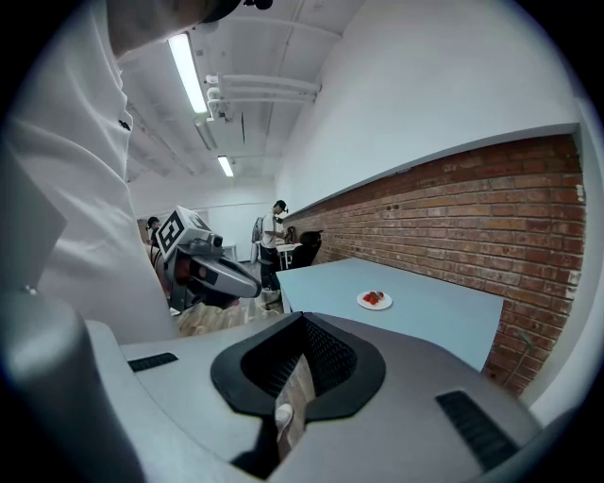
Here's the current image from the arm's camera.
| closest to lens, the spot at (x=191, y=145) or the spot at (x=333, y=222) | spot at (x=333, y=222) |
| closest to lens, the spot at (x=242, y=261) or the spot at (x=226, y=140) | spot at (x=226, y=140) |
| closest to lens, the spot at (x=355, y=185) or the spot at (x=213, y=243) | spot at (x=213, y=243) |
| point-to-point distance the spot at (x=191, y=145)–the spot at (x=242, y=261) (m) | 3.48 |
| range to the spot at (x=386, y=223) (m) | 0.98 |
